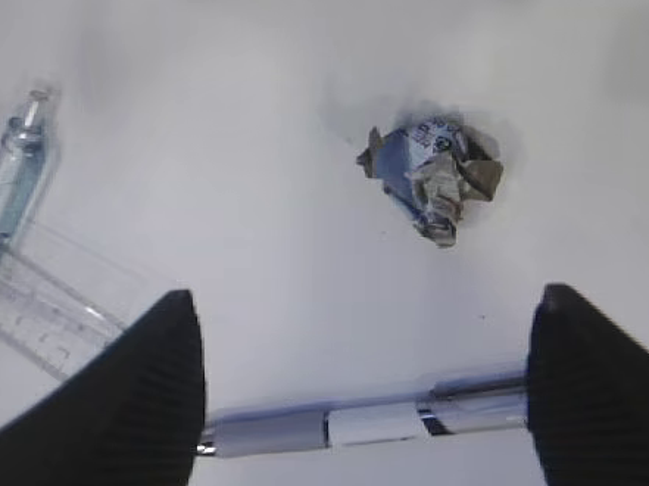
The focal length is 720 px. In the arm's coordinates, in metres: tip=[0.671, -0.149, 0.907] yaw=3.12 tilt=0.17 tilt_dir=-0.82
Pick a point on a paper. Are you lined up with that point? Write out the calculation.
Paper: at (431, 174)
Going straight down, the gripper lands at: (395, 138)
Gap right in the picture: about 0.012 m
Gap up in the picture: about -0.007 m
Picture right, in the arm's axes = (cos(yaw), sin(yaw)) = (cos(3.12), sin(3.12)) = (-1.000, 0.022)
Picture up, in the arm's axes = (-sin(yaw), cos(yaw)) = (-0.022, -1.000)
Move = gap right * picture right + gap up * picture up = 0.012 * (-1.000, 0.022) + (-0.007) * (-0.022, -1.000) = (-0.012, 0.007) m
Target = tip + move = (0.671, -0.149) + (-0.012, 0.007) = (0.659, -0.142) m
Distance to move = sqrt((-0.012)^2 + 0.007^2) = 0.014 m
Lined up (within 0.02 m)? 0.014 < 0.02, so yes
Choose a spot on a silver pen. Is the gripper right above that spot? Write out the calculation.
Silver pen: at (352, 427)
Going straight down, the gripper lands at: (395, 138)
Gap right in the picture: about -0.012 m
Gap up in the picture: about -0.096 m
Picture right, in the arm's axes = (cos(yaw), sin(yaw)) = (cos(3.12), sin(3.12)) = (-1.000, 0.022)
Picture up, in the arm's axes = (-sin(yaw), cos(yaw)) = (-0.022, -1.000)
Move = gap right * picture right + gap up * picture up = -0.012 * (-1.000, 0.022) + (-0.096) * (-0.022, -1.000) = (0.014, 0.096) m
Target = tip + move = (0.671, -0.149) + (0.014, 0.096) = (0.685, -0.053) m
Distance to move = sqrt(0.014^2 + 0.096^2) = 0.097 m
Lined up (within 0.02 m)? 0.097 >= 0.02, so no
